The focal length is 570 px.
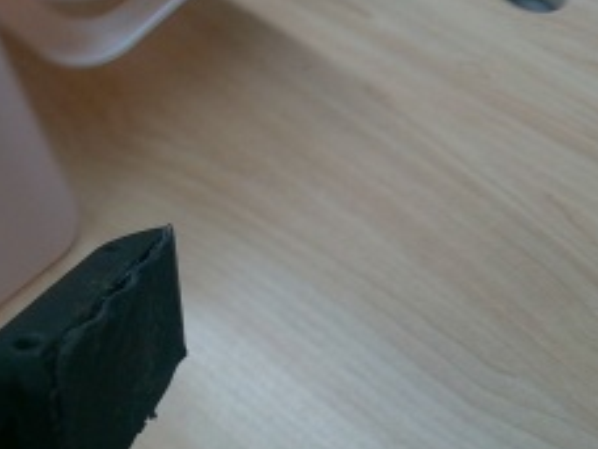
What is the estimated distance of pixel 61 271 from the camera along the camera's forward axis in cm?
25.3

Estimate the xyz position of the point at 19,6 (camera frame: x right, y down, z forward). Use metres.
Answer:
(-0.097, -0.077, 0.210)

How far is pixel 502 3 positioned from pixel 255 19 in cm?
16.5

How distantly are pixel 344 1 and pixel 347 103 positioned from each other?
0.303 ft

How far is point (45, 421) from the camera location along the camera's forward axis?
0.066m

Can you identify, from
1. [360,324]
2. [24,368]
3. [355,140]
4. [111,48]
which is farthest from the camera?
[355,140]

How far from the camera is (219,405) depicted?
0.224 m

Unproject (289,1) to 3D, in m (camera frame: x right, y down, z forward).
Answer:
(-0.005, -0.141, 0.362)

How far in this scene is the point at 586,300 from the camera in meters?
0.248

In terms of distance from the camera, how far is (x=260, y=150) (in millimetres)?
294

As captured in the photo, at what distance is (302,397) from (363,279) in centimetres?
5.9

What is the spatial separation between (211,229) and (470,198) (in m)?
0.128

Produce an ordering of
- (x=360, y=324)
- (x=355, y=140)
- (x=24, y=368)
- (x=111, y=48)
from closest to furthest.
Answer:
(x=24, y=368), (x=111, y=48), (x=360, y=324), (x=355, y=140)

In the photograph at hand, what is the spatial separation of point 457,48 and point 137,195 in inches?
8.16

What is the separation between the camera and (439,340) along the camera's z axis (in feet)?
0.781

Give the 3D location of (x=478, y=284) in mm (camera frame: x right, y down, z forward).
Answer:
(82, 28, 253)

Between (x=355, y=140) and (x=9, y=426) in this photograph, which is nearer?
(x=9, y=426)

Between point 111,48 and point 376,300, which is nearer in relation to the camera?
point 111,48

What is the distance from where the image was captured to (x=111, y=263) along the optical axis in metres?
0.085

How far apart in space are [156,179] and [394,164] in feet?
0.388

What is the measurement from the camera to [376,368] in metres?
0.231

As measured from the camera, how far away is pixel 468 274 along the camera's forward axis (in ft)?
0.838

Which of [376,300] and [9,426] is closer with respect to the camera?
[9,426]
